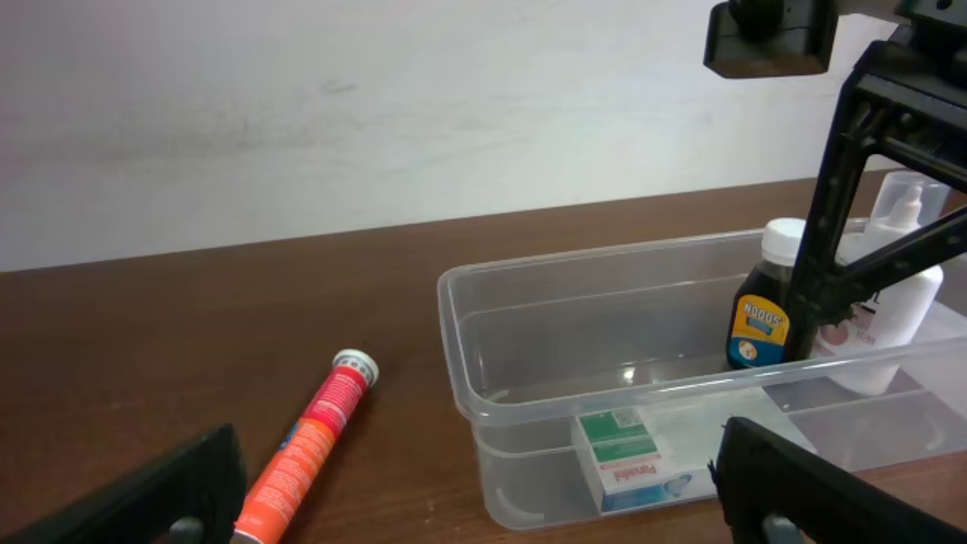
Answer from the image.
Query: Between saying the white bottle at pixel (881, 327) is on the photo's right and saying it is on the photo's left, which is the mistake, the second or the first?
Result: the second
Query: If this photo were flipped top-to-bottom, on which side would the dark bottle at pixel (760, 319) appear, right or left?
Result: right
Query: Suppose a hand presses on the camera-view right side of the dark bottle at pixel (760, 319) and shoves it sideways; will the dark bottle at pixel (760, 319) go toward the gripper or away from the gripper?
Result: toward the gripper
